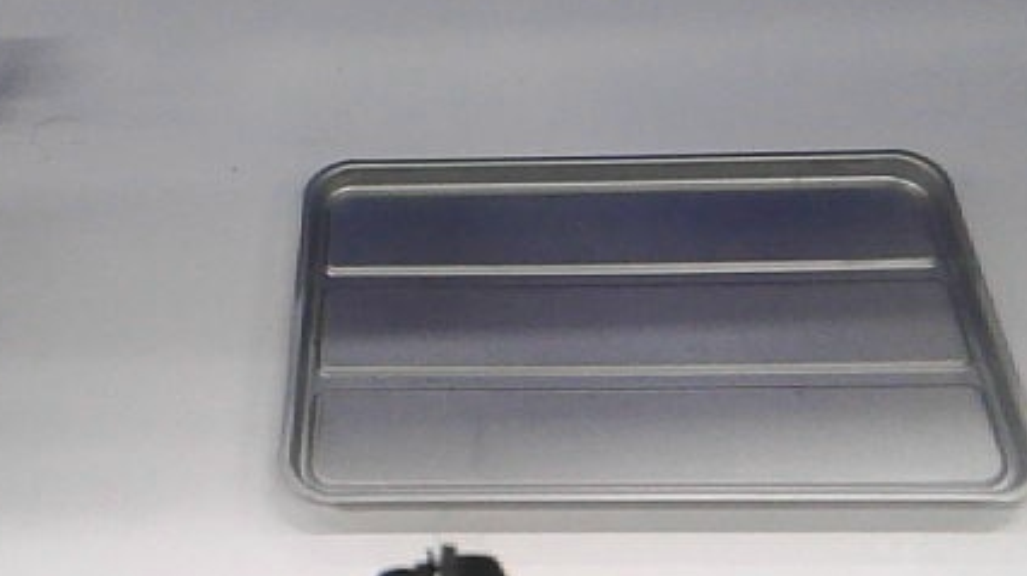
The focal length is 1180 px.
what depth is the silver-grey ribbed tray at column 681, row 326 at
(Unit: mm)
about 410 mm

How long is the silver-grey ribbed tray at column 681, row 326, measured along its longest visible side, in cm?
about 23.5 cm

